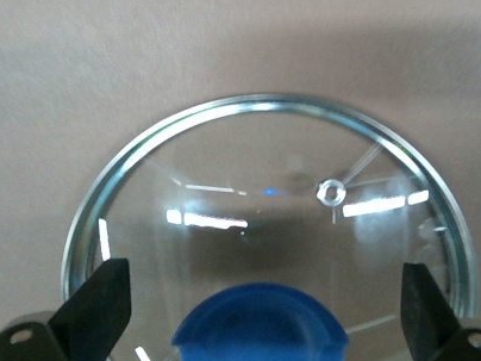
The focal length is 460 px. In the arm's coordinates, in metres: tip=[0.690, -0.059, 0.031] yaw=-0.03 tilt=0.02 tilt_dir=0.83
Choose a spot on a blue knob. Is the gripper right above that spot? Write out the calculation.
Blue knob: at (262, 353)
Where the gripper would land: (266, 289)
Offset right in the picture: about 0.000 m
Offset up in the picture: about -0.006 m
Picture right, in the arm's axes = (cos(yaw), sin(yaw)) = (cos(-0.03), sin(-0.03)) = (1.000, -0.030)
Picture up, in the arm's axes = (-sin(yaw), cos(yaw)) = (0.030, 1.000)
Move = offset right * picture right + offset up * picture up = 0.000 * (1.000, -0.030) + (-0.006) * (0.030, 1.000) = (0.000, -0.006) m
New position = tip + move = (0.690, -0.059) + (0.000, -0.006) = (0.690, -0.065) m
Length of the move = sqrt(0.000^2 + (-0.006)^2) = 0.006 m
Lined up (within 0.02 m)? 0.006 < 0.02, so yes
